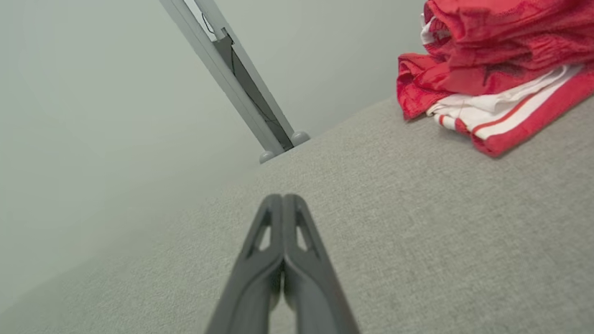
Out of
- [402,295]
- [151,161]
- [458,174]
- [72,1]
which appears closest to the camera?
[402,295]

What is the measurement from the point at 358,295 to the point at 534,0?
9.00 inches

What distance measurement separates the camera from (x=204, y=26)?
2.350 ft

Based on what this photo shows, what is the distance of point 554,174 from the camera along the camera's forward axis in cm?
21.1

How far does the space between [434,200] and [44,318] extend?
475 millimetres

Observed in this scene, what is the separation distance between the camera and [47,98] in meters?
0.738

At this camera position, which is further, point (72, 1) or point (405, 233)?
point (72, 1)

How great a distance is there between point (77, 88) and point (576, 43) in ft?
2.658

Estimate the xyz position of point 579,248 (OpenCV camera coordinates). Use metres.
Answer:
(0.140, 0.040, 0.168)

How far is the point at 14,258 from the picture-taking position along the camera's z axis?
92.4 centimetres

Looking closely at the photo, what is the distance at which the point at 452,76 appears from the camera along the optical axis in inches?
12.19

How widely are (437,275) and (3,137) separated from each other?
94.6 cm

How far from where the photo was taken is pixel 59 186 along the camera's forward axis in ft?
2.724

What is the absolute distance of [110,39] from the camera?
0.699 meters

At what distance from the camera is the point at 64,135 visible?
2.548 ft

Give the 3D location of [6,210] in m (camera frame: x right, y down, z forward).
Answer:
(-0.743, 0.109, 0.854)

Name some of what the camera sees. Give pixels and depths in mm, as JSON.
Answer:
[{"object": "garment", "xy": [548, 39], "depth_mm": 254}]

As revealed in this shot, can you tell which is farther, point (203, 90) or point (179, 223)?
point (203, 90)
